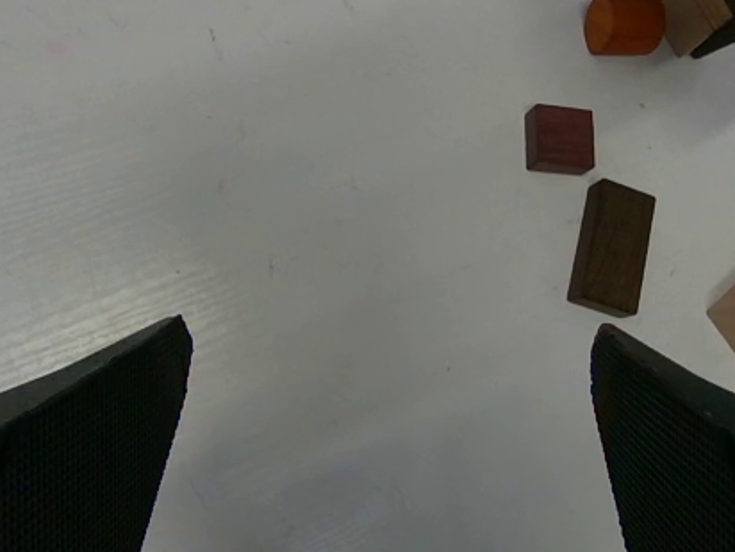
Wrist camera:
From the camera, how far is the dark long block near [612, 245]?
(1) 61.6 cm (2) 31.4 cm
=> (2)
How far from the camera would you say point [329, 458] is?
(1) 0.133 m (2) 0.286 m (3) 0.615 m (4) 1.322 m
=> (2)
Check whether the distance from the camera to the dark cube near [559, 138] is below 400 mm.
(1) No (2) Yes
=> (2)
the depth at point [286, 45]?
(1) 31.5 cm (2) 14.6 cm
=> (1)
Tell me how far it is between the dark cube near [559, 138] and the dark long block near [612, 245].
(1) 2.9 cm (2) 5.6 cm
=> (2)
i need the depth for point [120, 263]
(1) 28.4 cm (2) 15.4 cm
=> (1)
